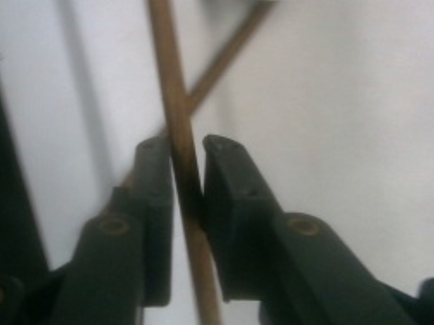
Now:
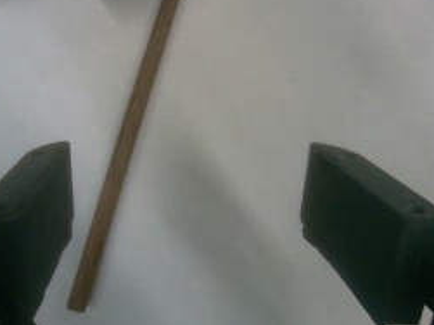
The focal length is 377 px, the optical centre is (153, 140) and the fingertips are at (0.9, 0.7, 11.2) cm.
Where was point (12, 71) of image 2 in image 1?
[101, 25]
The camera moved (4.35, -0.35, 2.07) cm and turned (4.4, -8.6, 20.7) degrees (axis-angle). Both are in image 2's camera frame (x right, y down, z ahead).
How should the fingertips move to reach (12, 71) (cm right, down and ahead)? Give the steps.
Same point in image 1: (101, 25)
Lens distortion: small
Without the rotation = (101, 25) rotated by (-4.4, 8.6, -20.7) degrees = (126, 72)
Parallax in x = 126 − 12 = 114 px
Pixels from centre = 126 − 153 = -27 px
Depth = (focal length × move right − pixels from centre × move ahead) / parallax = (377 × 4.35 − (-27) × 2.07) / 114 = (1639.95 − (-55.89)) / 114 = 1695.84 / 114 = 14.9 cm
Right of the camera = (x − centre x) × depth / focal length = (12 − 153) × 14.9 / 377 = -5.6 cm
Down from the camera = (y − centre y) × depth / focal length = (71 − 140) × 14.9 / 377 = -2.7 cm
Offset = (right, down, depth) − fingertips = (-5.6, -2.7, 14.9) − (0.9, 0.7, 11.2) = (-6.5, -3.4, 3.7) cm
Between the fingers? no
